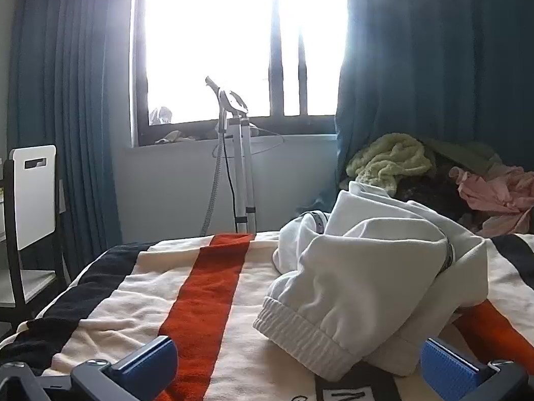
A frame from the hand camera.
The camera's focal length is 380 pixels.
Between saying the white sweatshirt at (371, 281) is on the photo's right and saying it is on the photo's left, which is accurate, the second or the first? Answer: The first
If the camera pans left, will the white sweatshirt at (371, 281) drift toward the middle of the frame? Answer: No
